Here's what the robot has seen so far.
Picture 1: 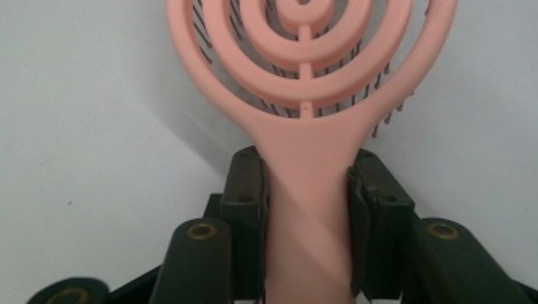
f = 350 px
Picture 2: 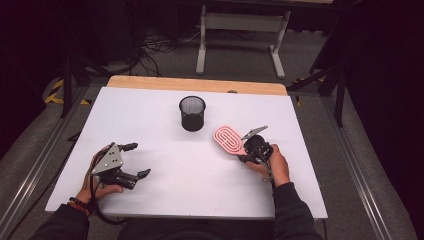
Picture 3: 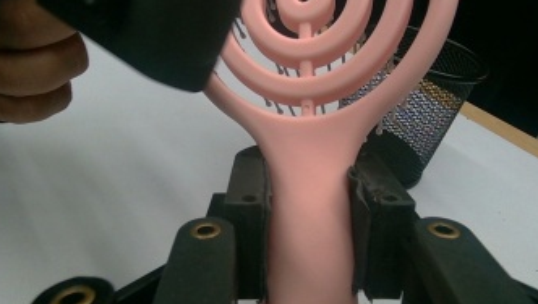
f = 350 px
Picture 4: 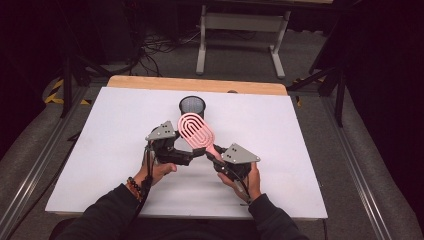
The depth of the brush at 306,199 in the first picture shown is 7.6 cm.
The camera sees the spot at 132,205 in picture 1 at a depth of 11.3 cm.
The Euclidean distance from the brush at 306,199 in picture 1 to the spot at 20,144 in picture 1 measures 10.0 cm.
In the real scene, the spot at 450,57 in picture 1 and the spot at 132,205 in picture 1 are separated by 12.2 cm, point to point.
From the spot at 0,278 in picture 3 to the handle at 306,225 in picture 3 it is 16.3 cm.
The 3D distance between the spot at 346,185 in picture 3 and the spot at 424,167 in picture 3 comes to 21.4 cm.
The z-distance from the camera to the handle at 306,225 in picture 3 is 7.8 cm.
